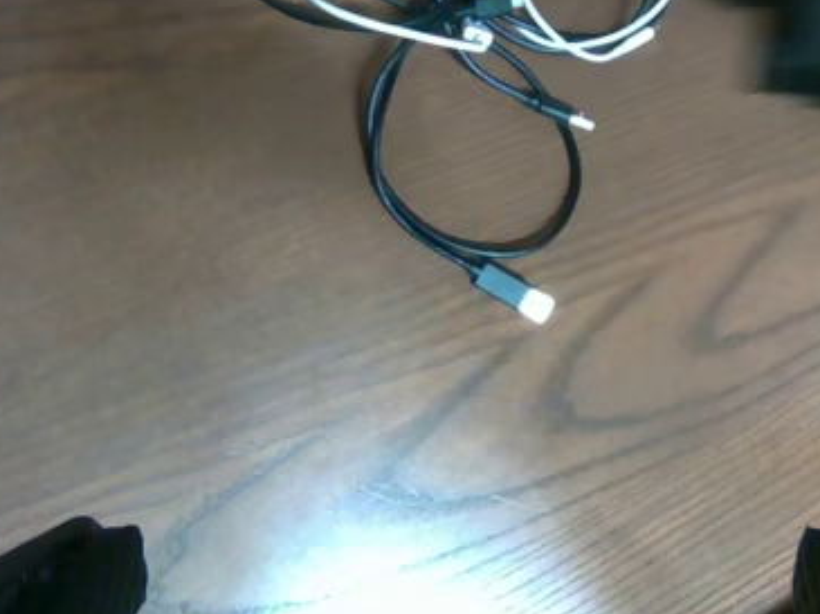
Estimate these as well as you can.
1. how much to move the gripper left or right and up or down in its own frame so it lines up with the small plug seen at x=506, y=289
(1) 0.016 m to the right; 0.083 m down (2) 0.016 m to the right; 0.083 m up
1
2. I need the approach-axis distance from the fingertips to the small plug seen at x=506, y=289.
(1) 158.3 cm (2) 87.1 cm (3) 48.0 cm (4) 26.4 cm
4
